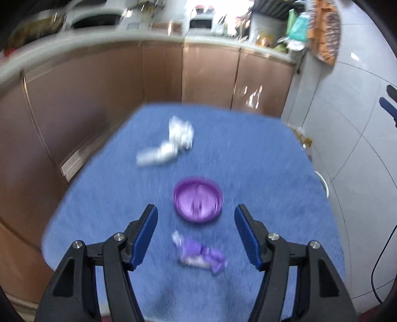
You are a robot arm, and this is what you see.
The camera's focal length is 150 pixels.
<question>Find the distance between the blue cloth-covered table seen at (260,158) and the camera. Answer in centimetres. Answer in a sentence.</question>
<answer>From the lens, the blue cloth-covered table seen at (260,158) is about 37.1 cm away.</answer>
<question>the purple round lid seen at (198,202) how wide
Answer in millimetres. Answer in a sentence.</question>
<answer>Edge to edge, the purple round lid seen at (198,202) spans 85 mm.</answer>
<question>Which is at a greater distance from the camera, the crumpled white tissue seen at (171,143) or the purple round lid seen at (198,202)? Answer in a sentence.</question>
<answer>Of the crumpled white tissue seen at (171,143) and the purple round lid seen at (198,202), the one sitting further away is the crumpled white tissue.</answer>
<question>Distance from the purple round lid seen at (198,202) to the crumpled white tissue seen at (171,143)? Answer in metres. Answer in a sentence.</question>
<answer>Between the crumpled white tissue seen at (171,143) and the purple round lid seen at (198,202), the distance is 0.157 m.</answer>
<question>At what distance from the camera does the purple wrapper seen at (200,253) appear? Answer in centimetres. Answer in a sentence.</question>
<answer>From where the picture was taken, the purple wrapper seen at (200,253) is about 18.0 cm away.</answer>
